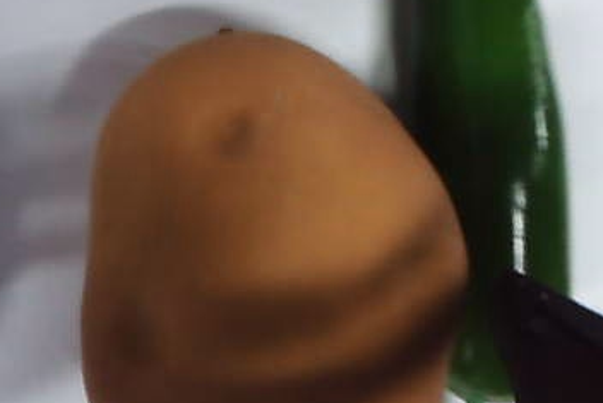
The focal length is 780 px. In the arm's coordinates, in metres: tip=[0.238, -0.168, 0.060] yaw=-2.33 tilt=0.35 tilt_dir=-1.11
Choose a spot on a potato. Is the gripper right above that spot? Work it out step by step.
Potato: at (271, 297)
Going straight down, the gripper lands at: (232, 299)
Gap right in the picture ≈ 0.003 m
Gap up in the picture ≈ 0.004 m
Picture right, in the arm's axes = (cos(yaw), sin(yaw)) = (cos(-2.33), sin(-2.33)) = (-0.688, -0.725)
Picture up, in the arm's axes = (-sin(yaw), cos(yaw)) = (0.725, -0.688)
Move = gap right × picture right + gap up × picture up = 0.003 × (-0.688, -0.725) + 0.004 × (0.725, -0.688) = (0.001, -0.005) m
Target = tip + move = (0.238, -0.168) + (0.001, -0.005) = (0.239, -0.173) m
Length of the move = √(0.001² + (-0.005)²) = 0.005 m
Lined up (within 0.02 m)? 0.005 < 0.02, so yes
